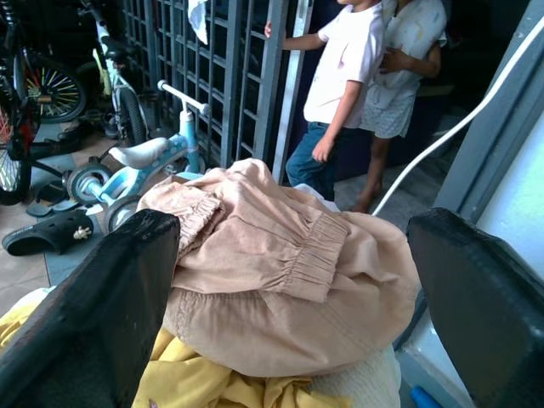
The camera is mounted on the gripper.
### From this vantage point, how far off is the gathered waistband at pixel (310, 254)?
0.245 m

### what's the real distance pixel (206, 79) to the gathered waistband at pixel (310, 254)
1.308 m

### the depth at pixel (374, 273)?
0.257 m

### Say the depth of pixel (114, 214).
1.141 m

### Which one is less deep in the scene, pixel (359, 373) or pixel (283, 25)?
pixel (359, 373)

